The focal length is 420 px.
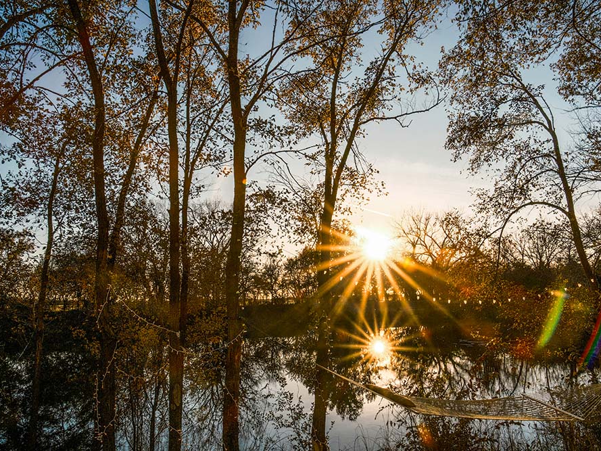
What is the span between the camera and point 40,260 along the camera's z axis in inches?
450

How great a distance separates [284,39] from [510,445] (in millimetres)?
9296

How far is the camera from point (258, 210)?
10626 mm

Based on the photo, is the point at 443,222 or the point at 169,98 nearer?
the point at 169,98

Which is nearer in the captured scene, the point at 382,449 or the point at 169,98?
the point at 169,98

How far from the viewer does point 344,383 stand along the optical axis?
39.9ft

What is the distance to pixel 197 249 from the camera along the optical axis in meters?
14.8

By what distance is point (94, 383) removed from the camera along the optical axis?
10965 millimetres

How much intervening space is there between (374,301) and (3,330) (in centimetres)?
2166

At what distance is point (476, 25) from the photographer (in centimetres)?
494

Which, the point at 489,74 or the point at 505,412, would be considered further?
the point at 489,74

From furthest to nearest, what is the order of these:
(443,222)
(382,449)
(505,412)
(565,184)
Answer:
(443,222) → (565,184) → (382,449) → (505,412)

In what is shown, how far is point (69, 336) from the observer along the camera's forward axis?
19618mm

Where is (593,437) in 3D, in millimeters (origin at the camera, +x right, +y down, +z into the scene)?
(4584, 3305, 6481)

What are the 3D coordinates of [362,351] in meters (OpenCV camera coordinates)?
(3.03, 6.14, 20.44)

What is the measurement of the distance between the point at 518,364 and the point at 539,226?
874cm

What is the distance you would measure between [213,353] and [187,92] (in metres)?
6.08

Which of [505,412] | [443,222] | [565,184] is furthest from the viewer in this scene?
[443,222]

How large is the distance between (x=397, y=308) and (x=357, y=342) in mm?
7698

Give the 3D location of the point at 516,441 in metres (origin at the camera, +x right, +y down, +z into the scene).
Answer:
(4.72, 4.71, 9.10)

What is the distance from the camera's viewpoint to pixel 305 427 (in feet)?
34.7

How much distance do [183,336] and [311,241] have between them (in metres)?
3.63

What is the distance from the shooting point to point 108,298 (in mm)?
7633
